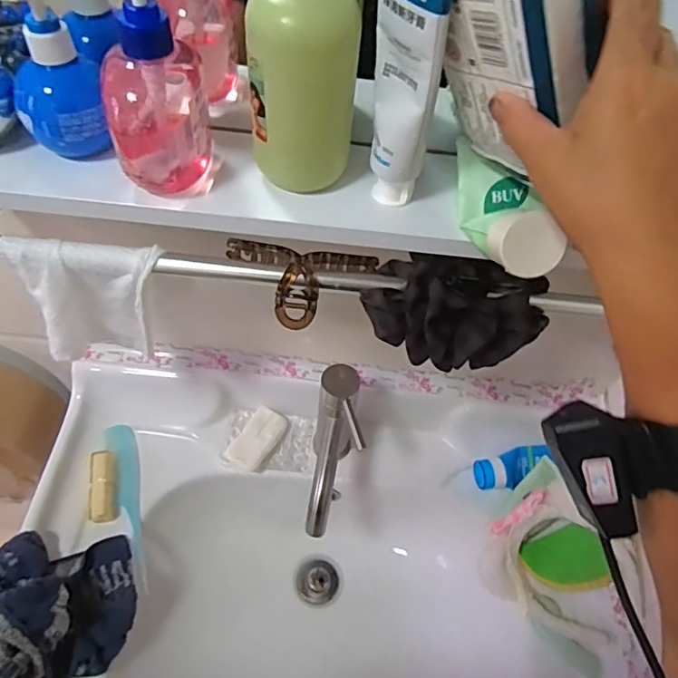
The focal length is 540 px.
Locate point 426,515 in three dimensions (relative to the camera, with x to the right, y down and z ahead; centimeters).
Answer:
(12.3, 24.7, 75.7)

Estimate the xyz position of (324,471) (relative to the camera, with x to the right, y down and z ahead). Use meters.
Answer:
(-0.016, 0.148, 0.603)

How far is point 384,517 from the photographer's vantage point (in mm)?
774

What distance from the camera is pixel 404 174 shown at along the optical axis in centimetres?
36.8

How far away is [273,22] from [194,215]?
13.8 cm

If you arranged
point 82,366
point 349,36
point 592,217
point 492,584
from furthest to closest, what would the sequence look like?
1. point 82,366
2. point 492,584
3. point 349,36
4. point 592,217

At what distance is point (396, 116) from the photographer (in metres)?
0.34

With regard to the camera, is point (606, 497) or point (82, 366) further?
point (82, 366)

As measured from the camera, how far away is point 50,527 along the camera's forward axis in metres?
0.64

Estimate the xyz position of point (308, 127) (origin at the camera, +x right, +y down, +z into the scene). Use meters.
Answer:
(-0.021, -0.143, 0.365)

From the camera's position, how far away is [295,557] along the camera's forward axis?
79.4 centimetres

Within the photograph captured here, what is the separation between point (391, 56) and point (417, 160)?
66 millimetres

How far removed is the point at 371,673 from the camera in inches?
29.53

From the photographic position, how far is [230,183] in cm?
40.6

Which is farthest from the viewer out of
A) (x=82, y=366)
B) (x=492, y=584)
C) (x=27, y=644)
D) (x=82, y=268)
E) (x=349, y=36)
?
(x=82, y=366)

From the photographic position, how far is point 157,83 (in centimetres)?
34.9

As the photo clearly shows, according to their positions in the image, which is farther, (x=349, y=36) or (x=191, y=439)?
(x=191, y=439)

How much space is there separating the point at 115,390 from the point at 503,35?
62.9 cm

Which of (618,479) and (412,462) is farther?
(412,462)

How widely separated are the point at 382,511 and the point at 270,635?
0.24 metres

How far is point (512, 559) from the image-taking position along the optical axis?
2.072ft

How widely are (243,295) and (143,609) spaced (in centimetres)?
40.8

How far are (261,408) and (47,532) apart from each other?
29.3 centimetres
